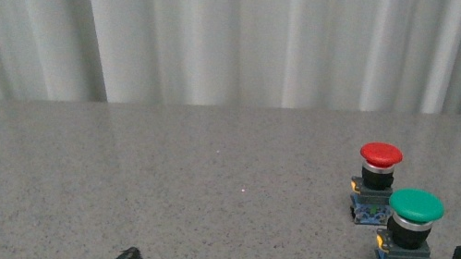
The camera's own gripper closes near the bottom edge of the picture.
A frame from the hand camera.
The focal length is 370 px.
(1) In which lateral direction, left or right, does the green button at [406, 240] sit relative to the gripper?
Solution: right
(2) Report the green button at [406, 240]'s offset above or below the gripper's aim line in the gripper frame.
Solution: 4 in down
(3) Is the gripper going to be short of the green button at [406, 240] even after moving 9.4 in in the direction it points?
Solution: no
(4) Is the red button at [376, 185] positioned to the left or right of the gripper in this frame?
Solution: right
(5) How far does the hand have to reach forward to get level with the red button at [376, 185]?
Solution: 9 in
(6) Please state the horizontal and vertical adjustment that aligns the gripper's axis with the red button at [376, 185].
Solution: 4 in right / 4 in down
